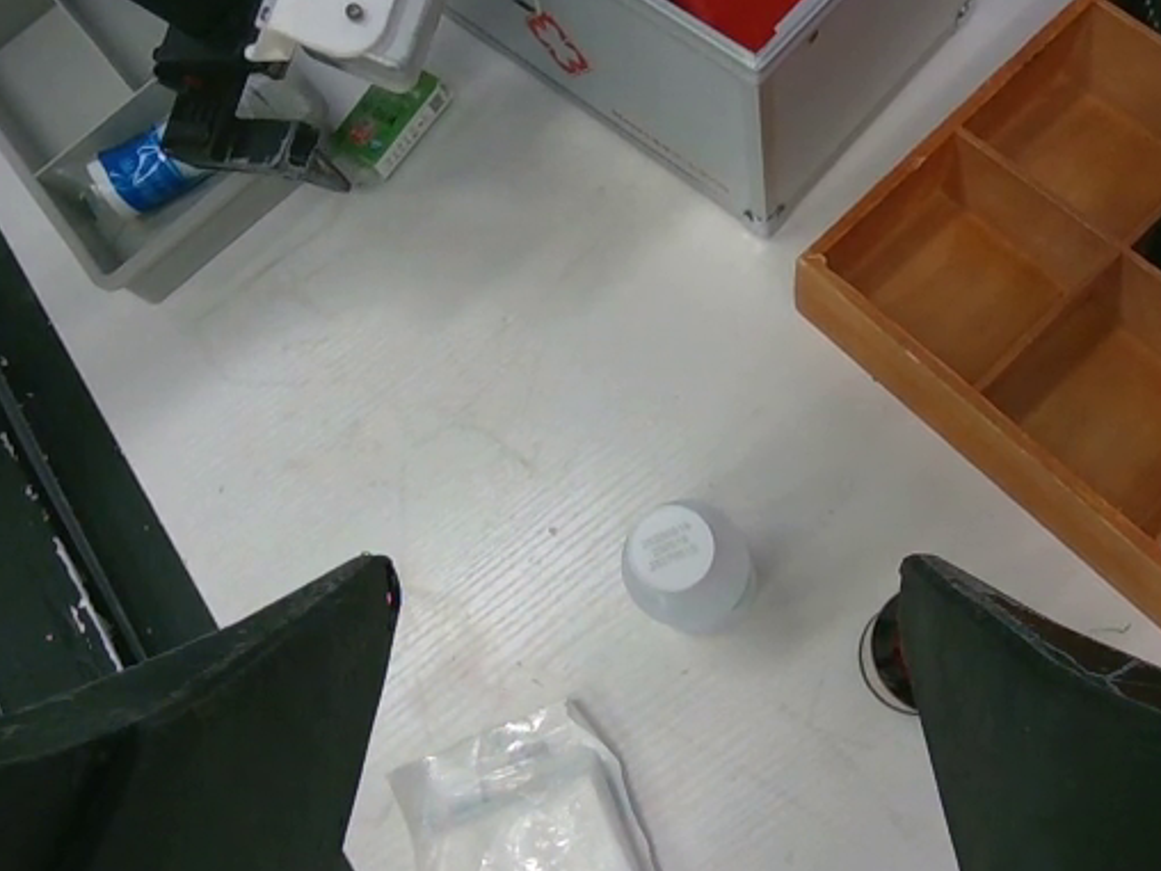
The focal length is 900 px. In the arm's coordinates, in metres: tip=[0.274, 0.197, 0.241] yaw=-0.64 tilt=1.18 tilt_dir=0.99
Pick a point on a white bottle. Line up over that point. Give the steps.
White bottle: pixel (684, 558)
Where the gripper would land: (725, 668)
Offset right in the image: about -0.007 m
Offset up in the image: about 0.027 m
Image right, in the arm's axes = (cos(yaw), sin(yaw)) = (cos(-0.64), sin(-0.64)) = (0.802, -0.597)
Image up, in the arm's axes = (-sin(yaw), cos(yaw)) = (0.597, 0.802)
Move = offset right * image right + offset up * image up = -0.007 * (0.802, -0.597) + 0.027 * (0.597, 0.802) = (0.011, 0.026) m
New position = tip + move = (0.274, 0.197) + (0.011, 0.026) = (0.285, 0.223) m
Length of the move = sqrt(0.011^2 + 0.026^2) = 0.028 m
Lined up before the move (within 0.02 m)? 0.028 >= 0.02, so no
